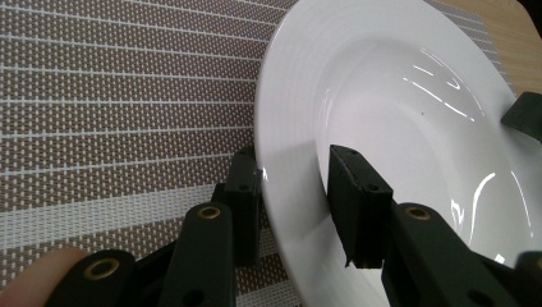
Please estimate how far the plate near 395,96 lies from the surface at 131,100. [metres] 0.149 m
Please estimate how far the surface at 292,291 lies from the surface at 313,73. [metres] 0.091 m
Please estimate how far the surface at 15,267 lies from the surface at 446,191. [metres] 0.212 m
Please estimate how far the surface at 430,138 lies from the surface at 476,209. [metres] 0.053 m
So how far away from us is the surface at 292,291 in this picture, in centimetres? 12.0 cm
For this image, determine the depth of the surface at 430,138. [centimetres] 18.2 cm
